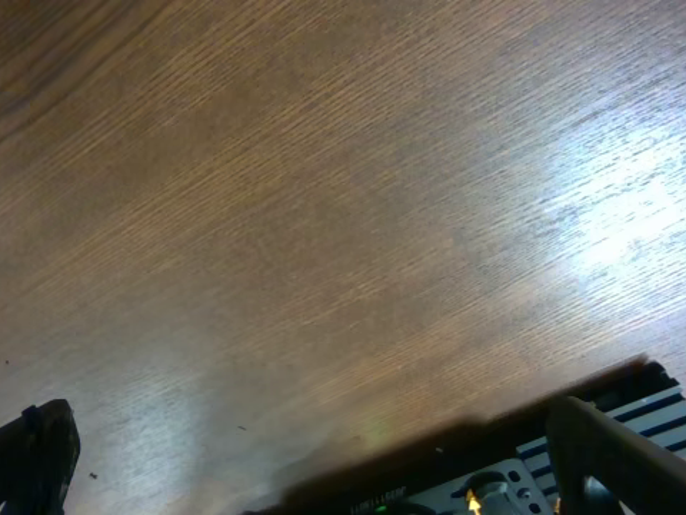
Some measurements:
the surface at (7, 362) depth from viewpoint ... 29.5 cm
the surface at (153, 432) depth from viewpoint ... 32.4 cm
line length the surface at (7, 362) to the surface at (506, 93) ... 34.9 cm
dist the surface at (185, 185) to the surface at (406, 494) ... 25.3 cm
